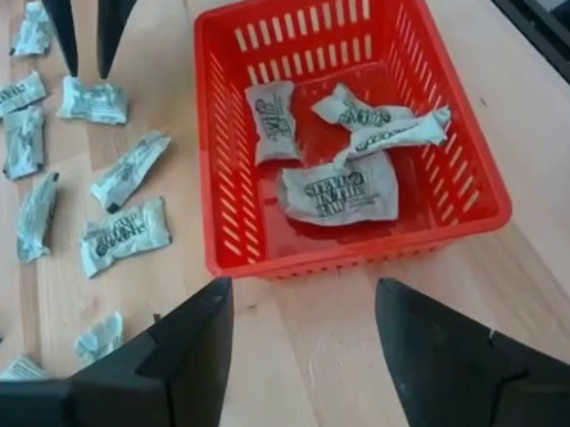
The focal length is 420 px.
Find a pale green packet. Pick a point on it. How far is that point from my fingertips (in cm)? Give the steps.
Where the fingertips would meet: at (306, 295), depth ≈ 11.0 cm
Pale green packet: at (40, 200), depth ≈ 25.4 cm
Ahead = object depth - fingertip depth = 25.4 - 11.0 = 14.4 cm
Right of the fingertips ≈ -15.0 cm
Down from the fingertips ≈ -3.3 cm
Straight-line distance = sqrt(ahead^2 + right^2 + down^2) = sqrt(14.4^2 + (-15.0)^2 + (-3.3)^2) = 21.1 cm
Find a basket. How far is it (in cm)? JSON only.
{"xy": [313, 37], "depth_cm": 23.5}
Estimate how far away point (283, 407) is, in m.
0.19
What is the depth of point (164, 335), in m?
0.07
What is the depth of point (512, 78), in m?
0.23
